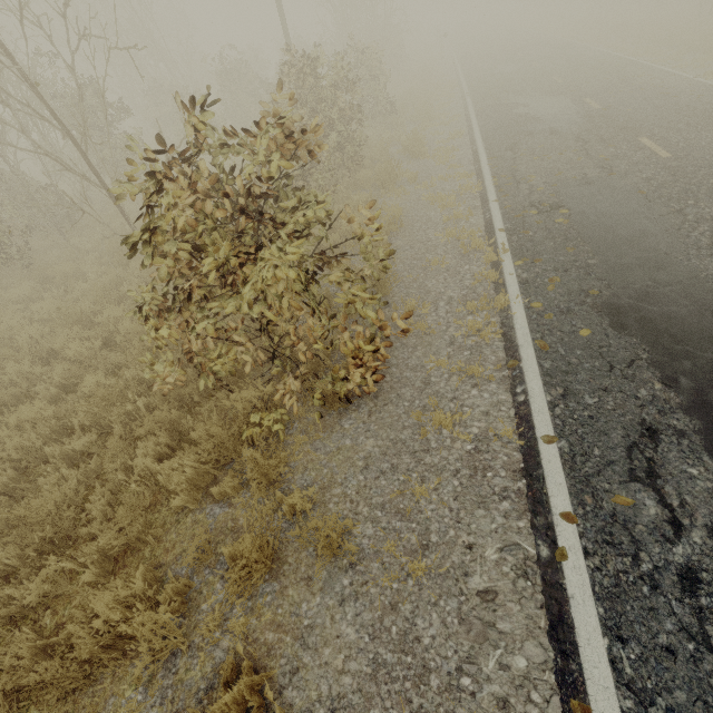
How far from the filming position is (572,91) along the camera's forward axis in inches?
520

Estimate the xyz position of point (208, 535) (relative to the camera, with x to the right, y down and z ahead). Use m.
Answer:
(-1.49, 1.80, 3.60)

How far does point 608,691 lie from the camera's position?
91.7 inches

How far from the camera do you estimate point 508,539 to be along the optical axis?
10.4ft

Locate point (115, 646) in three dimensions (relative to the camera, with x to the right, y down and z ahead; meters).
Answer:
(-2.12, 2.56, 3.14)

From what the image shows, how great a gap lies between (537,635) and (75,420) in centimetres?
588

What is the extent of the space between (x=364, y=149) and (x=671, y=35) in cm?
1896

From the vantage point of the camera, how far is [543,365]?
14.3 feet

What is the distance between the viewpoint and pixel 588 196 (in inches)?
281

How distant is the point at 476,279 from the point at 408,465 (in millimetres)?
3521

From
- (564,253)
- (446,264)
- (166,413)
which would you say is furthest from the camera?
(446,264)

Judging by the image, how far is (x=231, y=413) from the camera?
515cm

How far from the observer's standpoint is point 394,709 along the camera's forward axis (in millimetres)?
2561

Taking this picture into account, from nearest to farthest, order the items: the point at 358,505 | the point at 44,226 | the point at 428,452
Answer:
the point at 358,505 < the point at 428,452 < the point at 44,226

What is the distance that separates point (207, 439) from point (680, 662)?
467 centimetres

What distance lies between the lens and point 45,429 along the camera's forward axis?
509 centimetres

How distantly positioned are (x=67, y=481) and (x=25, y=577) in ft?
3.69

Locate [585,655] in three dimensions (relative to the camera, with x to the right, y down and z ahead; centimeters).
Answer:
(159, 208, 247)

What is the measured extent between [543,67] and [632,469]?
22175 mm

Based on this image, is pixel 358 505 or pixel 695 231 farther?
pixel 695 231

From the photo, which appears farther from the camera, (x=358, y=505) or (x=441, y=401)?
(x=441, y=401)

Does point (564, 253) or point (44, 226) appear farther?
point (44, 226)
